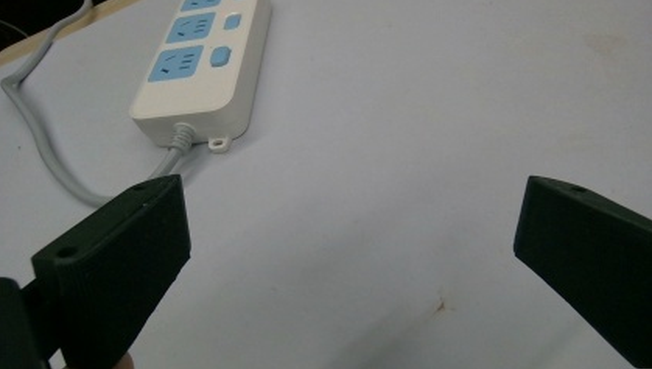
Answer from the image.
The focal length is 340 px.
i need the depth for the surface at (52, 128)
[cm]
Measured from the camera, the surface at (52, 128) is 26.1 cm away.
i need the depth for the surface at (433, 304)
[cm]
Measured from the camera, the surface at (433, 304) is 14.7 cm away.
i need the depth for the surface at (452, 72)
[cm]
Measured from the camera, the surface at (452, 72) is 22.2 cm away.
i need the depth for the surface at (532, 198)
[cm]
Measured from the camera, the surface at (532, 198) is 8.6 cm away.
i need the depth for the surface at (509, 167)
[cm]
Measured from the camera, the surface at (509, 167) is 17.8 cm away.
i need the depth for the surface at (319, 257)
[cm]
Measured from the camera, the surface at (319, 257) is 16.7 cm away.
